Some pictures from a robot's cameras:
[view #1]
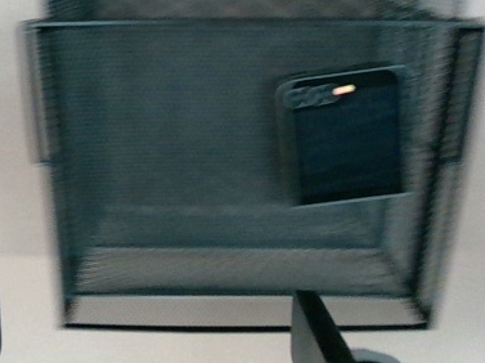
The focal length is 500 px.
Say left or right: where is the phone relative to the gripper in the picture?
Right.
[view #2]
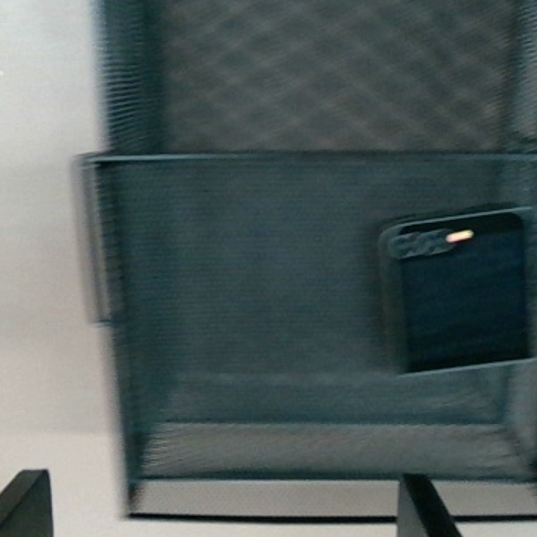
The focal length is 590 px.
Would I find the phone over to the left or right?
Right.
